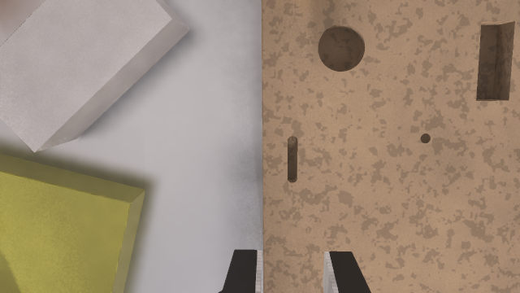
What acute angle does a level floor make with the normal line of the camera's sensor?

~81°

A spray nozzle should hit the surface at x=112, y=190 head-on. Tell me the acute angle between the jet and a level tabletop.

~0°

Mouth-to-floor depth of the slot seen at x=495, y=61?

~0.6 in

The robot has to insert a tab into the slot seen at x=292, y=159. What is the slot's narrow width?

~0.2 in

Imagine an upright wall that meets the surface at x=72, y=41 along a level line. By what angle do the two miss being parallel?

~90°

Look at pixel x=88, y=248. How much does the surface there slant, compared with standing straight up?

~90°

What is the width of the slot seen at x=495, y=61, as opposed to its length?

~0.6 in

